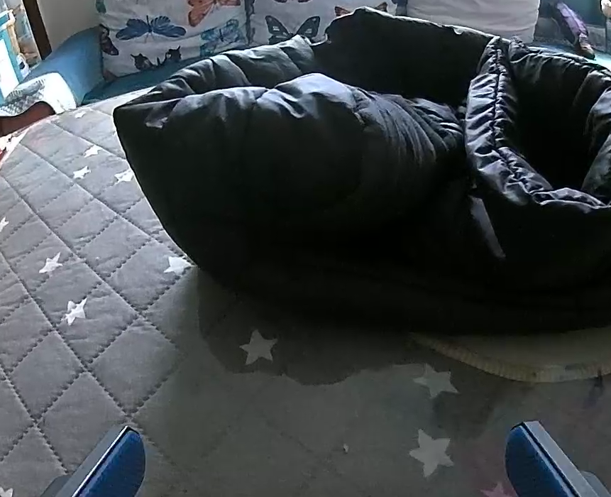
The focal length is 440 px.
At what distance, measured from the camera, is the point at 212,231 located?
0.24m

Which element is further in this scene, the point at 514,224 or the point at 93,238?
the point at 93,238

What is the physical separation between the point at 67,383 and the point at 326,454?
177 mm

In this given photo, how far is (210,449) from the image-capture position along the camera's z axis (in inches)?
8.12

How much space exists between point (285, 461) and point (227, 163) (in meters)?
0.15

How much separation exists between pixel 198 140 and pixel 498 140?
0.16 metres

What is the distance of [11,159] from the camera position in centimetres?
51.1

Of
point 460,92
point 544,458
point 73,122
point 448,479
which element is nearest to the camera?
point 544,458

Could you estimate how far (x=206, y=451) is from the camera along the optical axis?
0.675 ft

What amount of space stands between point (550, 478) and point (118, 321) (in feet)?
0.91

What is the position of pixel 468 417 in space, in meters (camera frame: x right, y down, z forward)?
(0.083, 0.085, 0.199)

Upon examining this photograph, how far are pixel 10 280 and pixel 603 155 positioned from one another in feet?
1.45

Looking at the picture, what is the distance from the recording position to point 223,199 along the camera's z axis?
22.8 cm

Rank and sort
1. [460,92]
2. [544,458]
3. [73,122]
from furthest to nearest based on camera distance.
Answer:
1. [73,122]
2. [460,92]
3. [544,458]

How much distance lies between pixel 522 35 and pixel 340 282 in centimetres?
209.6

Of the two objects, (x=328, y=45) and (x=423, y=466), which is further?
(x=328, y=45)

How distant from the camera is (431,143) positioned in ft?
0.77

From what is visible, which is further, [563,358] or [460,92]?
[460,92]

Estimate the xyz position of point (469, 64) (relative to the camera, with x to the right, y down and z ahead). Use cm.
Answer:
(12.4, -14.6, 30.0)

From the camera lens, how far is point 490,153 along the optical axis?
206 millimetres

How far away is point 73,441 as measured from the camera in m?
0.22

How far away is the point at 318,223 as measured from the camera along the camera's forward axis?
0.23 m

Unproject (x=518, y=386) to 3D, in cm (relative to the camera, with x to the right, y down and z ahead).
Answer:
(11.4, 7.2, 20.4)
